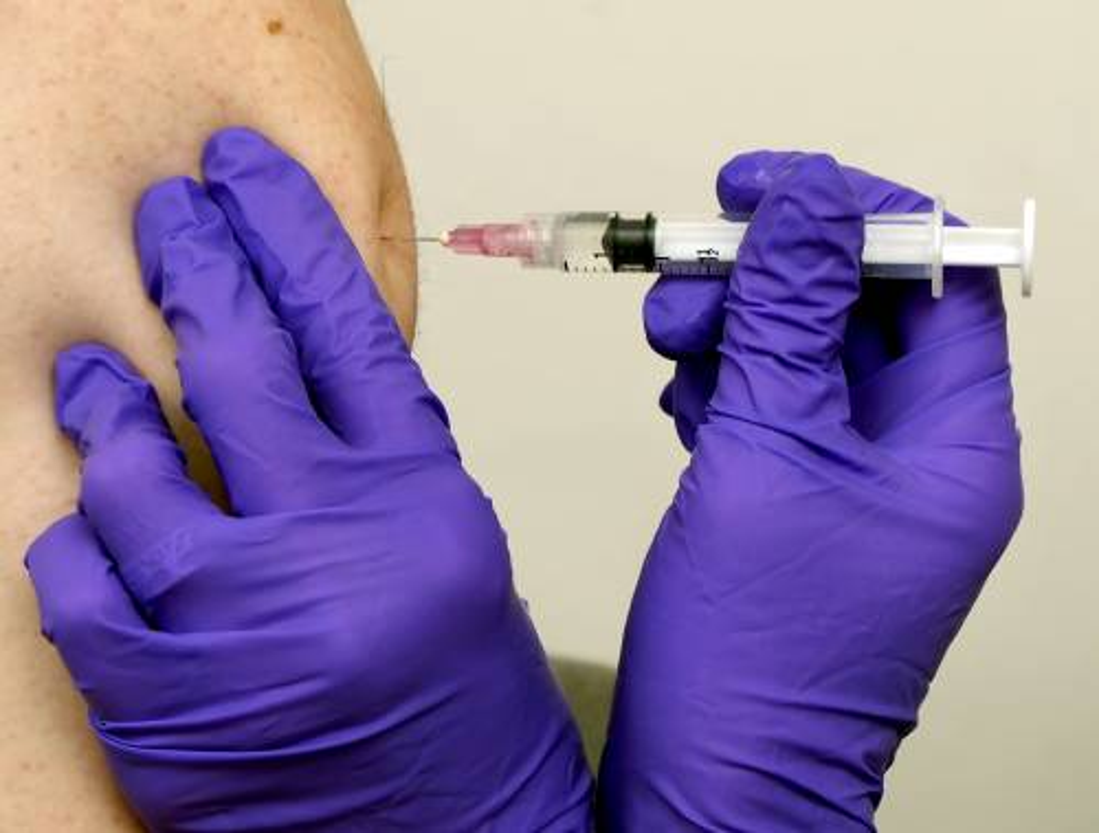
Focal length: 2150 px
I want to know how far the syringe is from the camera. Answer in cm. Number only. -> 40.9
